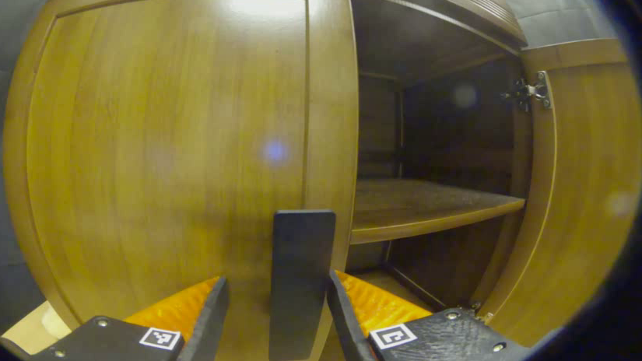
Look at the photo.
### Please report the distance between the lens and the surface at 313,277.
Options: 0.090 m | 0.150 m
0.150 m

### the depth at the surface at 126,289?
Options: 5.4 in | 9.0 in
5.4 in

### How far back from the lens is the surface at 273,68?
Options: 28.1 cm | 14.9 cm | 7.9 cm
14.9 cm

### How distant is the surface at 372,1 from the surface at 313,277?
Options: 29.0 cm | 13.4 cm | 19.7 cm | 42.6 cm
29.0 cm

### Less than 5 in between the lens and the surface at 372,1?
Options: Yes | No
No

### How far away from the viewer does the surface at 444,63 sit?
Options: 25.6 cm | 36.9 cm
36.9 cm

